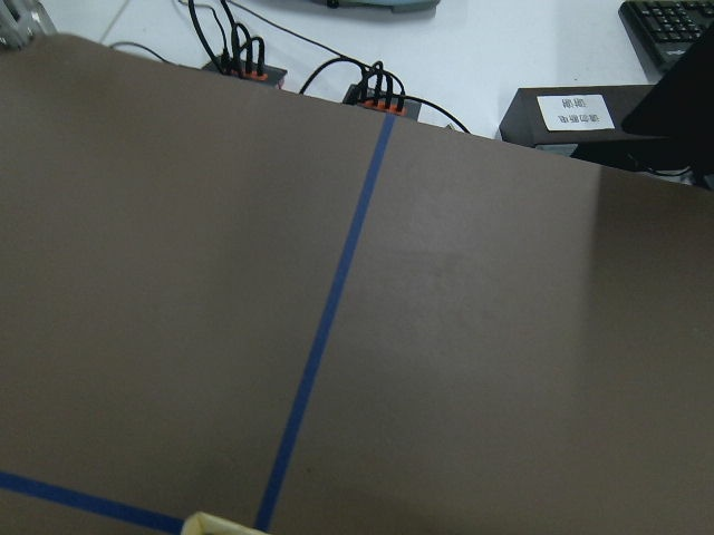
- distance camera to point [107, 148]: 47.2cm
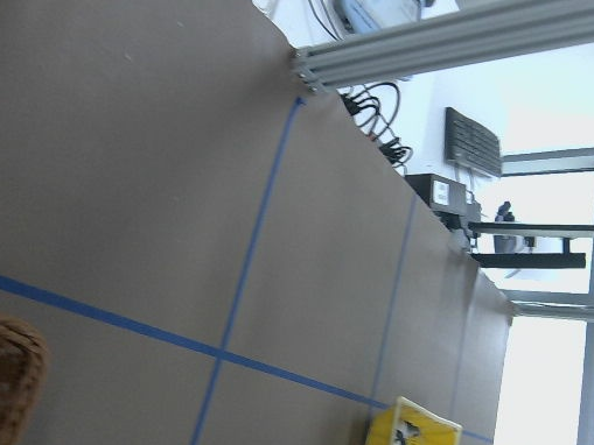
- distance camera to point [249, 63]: 72.3cm
